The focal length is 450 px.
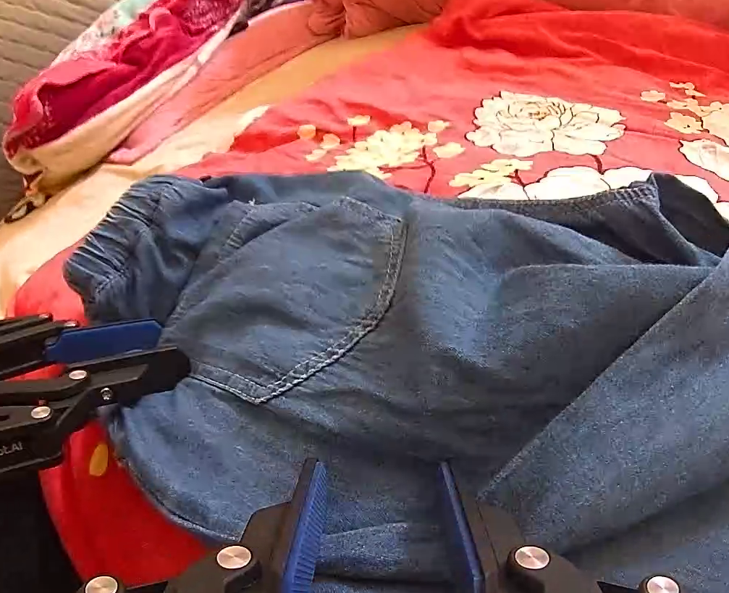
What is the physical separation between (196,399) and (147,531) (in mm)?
55

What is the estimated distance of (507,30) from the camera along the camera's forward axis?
0.44 m

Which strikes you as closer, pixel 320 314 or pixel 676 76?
pixel 320 314

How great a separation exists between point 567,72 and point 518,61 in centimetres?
6.2

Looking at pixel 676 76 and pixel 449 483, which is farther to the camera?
pixel 676 76

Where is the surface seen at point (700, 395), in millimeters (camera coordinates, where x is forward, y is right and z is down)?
(87, 85, 22)

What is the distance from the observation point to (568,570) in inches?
2.41

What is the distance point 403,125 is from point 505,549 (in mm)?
316

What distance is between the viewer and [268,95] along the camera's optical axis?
1.931 ft

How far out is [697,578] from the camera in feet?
0.22

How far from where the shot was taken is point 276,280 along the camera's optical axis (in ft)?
0.58

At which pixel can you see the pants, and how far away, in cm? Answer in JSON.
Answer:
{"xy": [457, 321], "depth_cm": 12.9}

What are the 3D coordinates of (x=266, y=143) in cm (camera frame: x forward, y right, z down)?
(37.5, -8.6, -13.8)

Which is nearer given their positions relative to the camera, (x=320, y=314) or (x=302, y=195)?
(x=320, y=314)

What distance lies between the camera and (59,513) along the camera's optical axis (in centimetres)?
16.0

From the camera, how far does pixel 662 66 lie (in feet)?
1.07

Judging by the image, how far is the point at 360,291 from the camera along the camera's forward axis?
6.43 inches

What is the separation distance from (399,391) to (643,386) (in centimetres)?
6.8
